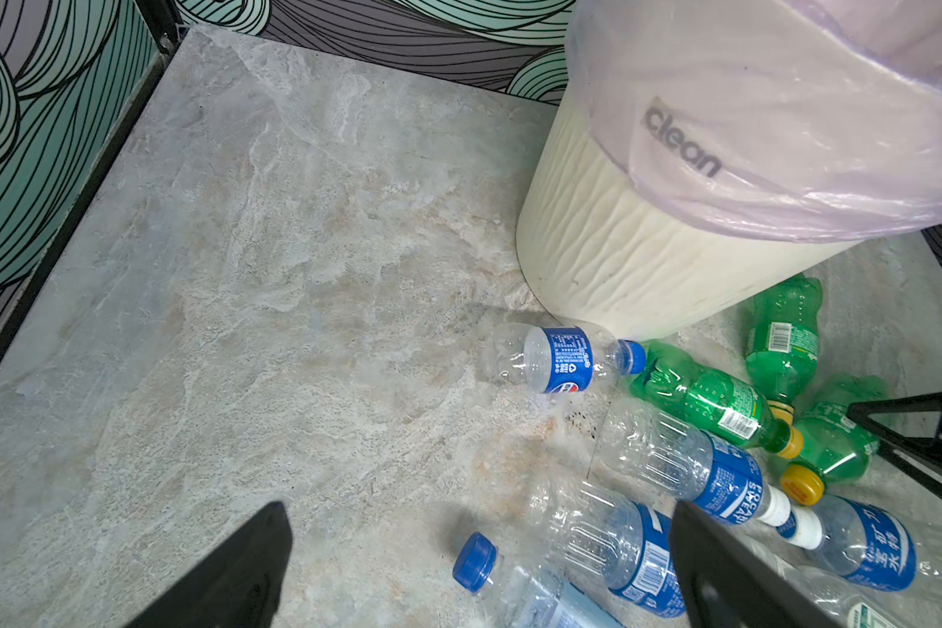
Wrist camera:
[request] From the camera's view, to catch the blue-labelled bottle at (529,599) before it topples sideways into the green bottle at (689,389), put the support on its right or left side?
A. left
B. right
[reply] B
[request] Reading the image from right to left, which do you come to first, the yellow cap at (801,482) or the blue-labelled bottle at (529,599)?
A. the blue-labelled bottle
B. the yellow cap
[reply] B
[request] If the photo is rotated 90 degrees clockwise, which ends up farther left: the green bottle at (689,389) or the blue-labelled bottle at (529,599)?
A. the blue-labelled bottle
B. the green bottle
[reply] A
